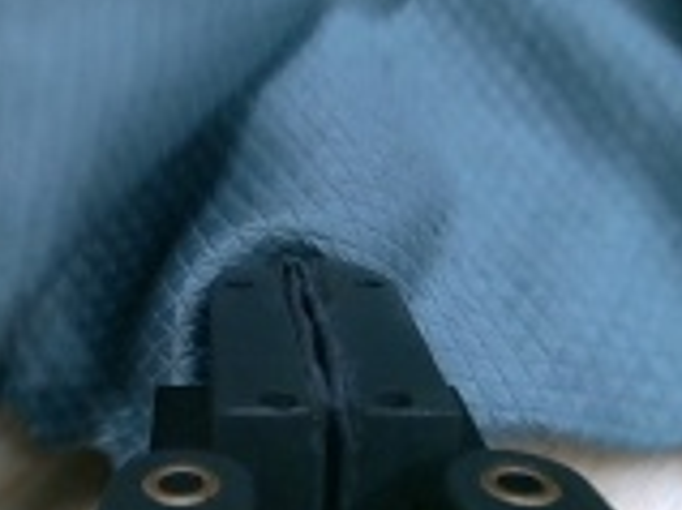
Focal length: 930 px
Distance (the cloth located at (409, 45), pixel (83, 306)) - 5.6 centimetres
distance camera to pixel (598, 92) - 11.6 centimetres
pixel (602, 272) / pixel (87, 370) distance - 5.7 centimetres
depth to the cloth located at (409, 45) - 12.5 centimetres
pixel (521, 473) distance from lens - 7.4 centimetres
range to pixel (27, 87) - 9.6 centimetres
